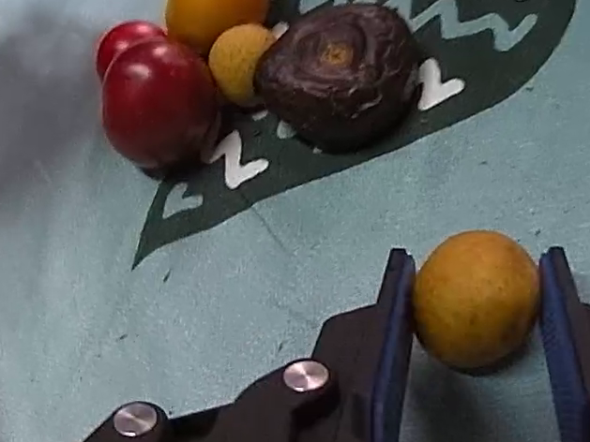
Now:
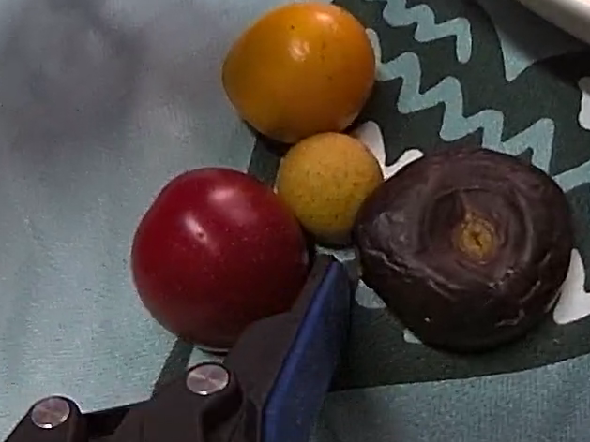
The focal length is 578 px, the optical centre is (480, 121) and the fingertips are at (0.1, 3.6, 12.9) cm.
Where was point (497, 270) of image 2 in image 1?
[352, 68]
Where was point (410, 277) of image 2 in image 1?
[293, 91]
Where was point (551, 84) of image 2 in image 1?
out of view
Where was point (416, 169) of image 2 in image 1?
[293, 28]
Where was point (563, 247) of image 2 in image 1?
[400, 43]
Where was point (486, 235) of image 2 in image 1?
[343, 52]
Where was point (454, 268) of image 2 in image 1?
[321, 76]
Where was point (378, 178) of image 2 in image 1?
[269, 42]
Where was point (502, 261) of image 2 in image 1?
[355, 62]
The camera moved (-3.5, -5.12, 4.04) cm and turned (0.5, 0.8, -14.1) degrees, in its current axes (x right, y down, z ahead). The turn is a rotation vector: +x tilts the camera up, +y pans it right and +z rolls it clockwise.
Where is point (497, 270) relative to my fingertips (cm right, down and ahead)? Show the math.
Same point in image 1: (352, 68)
Lens distortion: small
Corrected for the turn = (352, 68) rotated by (-0.5, -0.8, 14.1) degrees = (360, 42)
Disparity in y = 42 − 270 = -228 px
Pixels from centre = 42 − 121 = -79 px
Depth = (focal length × move down − pixels from centre × move ahead) ÷ disparity = (578 × (-5.12) − (-79) × 4.04) ÷ (-228) = (-2959.36 − (-319.16)) ÷ (-228) = -2640.2 ÷ (-228) = 11.6 cm
Right of the camera = (x − centre x) × depth ÷ focal length = (497 − 480) × 11.6 ÷ 578 = 0.3 cm
Down from the camera = (y − centre y) × depth ÷ focal length = (270 − 121) × 11.6 ÷ 578 = 3.0 cm
Offset = (right, down, depth) − fingertips = (0.3, 3.0, 11.6) − (0.1, 3.6, 12.9) = (0.2, -0.6, -1.3) cm
Between the fingers? yes
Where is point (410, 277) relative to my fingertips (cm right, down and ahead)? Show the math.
Same point in image 1: (293, 91)
Lens distortion: small
Corrected for the turn = (293, 91) rotated by (-0.5, -0.8, 14.1) degrees = (297, 50)
Disparity in y = 50 − 277 = -227 px
Pixels from centre = 50 − 121 = -71 px
Depth = (focal length × move down − pixels from centre × move ahead) ÷ disparity = (578 × (-5.12) − (-71) × 4.04) ÷ (-227) = (-2959.36 − (-286.84)) ÷ (-227) = -2672.52 ÷ (-227) = 11.8 cm
Right of the camera = (x − centre x) × depth ÷ focal length = (410 − 480) × 11.8 ÷ 578 = -1.4 cm
Down from the camera = (y − centre y) × depth ÷ focal length = (277 − 121) × 11.8 ÷ 578 = 3.2 cm
Offset = (right, down, depth) − fingertips = (-1.4, 3.2, 11.8) − (0.1, 3.6, 12.9) = (-1.5, -0.4, -1.1) cm
Between the fingers? yes
